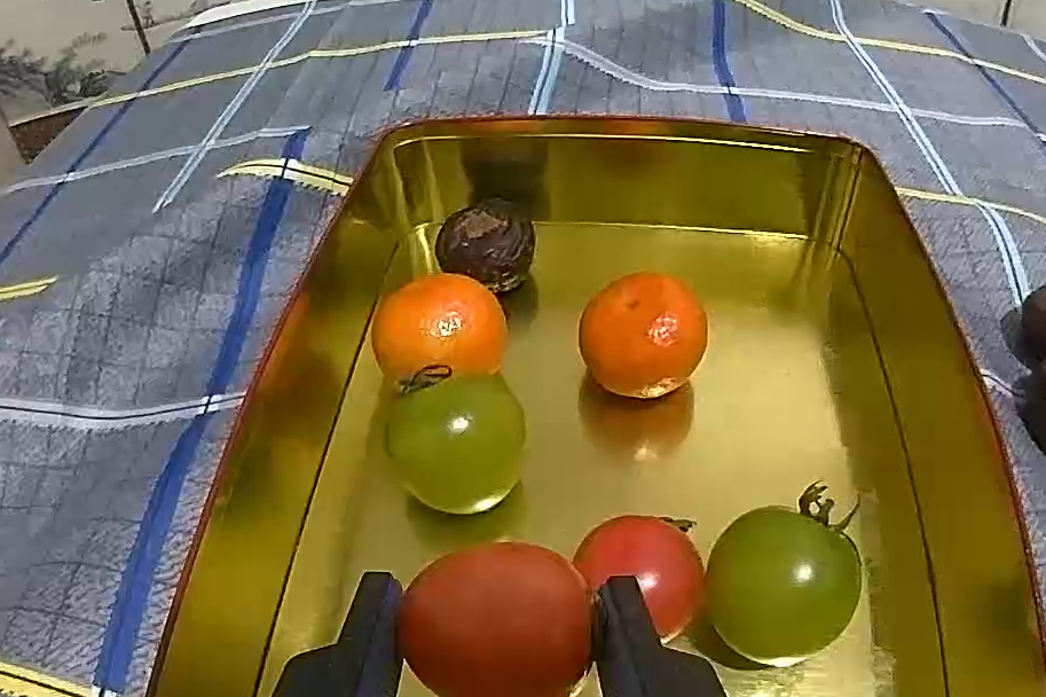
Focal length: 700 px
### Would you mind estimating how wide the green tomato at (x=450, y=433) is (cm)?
Looks like 3.4 cm.

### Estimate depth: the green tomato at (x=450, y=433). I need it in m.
That's 0.171 m.

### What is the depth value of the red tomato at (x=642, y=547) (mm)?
The camera is 149 mm from the red tomato at (x=642, y=547).

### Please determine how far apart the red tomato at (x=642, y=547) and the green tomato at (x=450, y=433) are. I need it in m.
Around 0.054 m, point to point.

